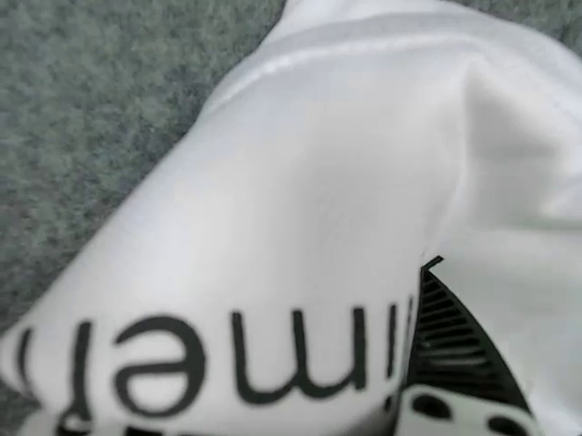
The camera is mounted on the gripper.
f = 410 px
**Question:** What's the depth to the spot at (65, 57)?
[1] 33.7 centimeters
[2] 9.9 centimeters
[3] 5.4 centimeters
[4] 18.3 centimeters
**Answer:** [2] 9.9 centimeters

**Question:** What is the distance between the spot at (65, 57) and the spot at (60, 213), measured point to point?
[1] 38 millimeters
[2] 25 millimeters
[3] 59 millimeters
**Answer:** [1] 38 millimeters

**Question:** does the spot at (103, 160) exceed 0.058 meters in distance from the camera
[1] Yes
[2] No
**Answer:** [1] Yes

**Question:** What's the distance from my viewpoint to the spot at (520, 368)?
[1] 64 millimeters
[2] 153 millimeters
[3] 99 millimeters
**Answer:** [2] 153 millimeters

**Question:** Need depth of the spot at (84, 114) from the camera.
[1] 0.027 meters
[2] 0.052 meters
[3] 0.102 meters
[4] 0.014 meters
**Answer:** [3] 0.102 meters

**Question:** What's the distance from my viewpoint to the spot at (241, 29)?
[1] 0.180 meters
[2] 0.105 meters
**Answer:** [2] 0.105 meters

